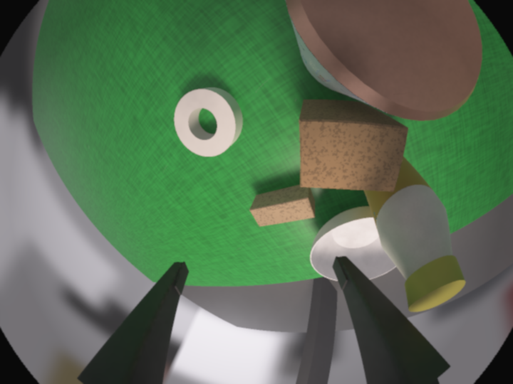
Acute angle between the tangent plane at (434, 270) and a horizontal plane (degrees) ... 90 degrees
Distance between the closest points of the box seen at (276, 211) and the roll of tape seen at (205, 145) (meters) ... 0.06 m
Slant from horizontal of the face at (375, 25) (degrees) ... 0 degrees
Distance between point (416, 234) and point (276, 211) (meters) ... 0.13 m
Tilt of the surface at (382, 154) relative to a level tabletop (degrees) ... 0 degrees
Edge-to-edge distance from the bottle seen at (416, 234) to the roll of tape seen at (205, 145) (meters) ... 0.11 m
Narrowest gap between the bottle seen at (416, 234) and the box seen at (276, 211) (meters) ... 0.05 m
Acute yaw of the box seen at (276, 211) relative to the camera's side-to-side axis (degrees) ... 26 degrees
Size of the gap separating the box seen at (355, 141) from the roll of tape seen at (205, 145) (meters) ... 0.06 m
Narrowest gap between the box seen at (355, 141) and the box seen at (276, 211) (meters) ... 0.05 m
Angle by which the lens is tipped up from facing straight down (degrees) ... 39 degrees
